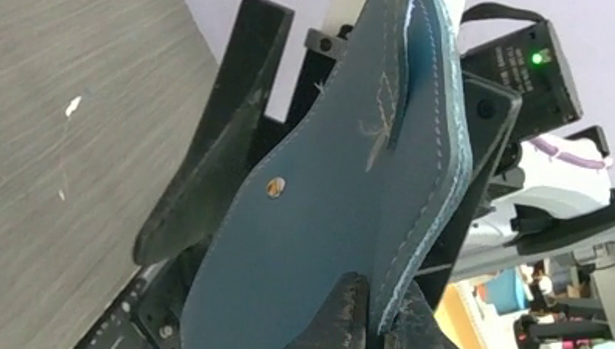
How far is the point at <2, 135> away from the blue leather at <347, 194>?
0.463 m

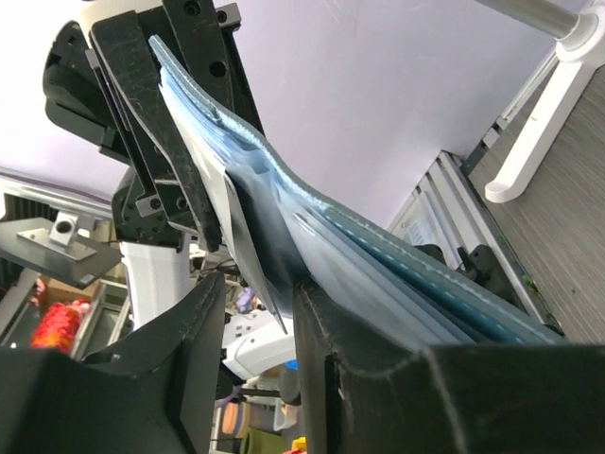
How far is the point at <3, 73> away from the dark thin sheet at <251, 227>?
0.640 m

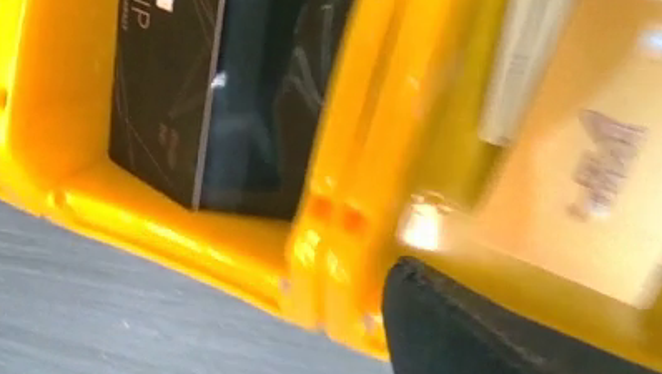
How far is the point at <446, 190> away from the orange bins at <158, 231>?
0.100 m

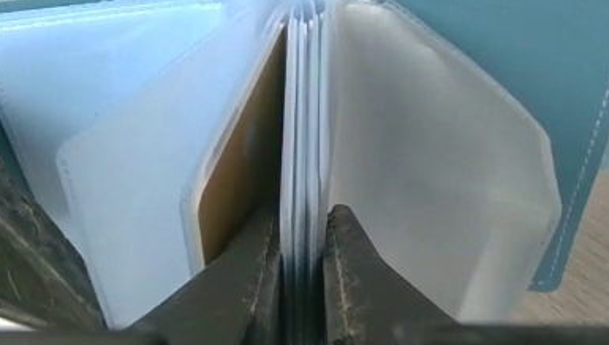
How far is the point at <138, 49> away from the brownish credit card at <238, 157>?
0.042 m

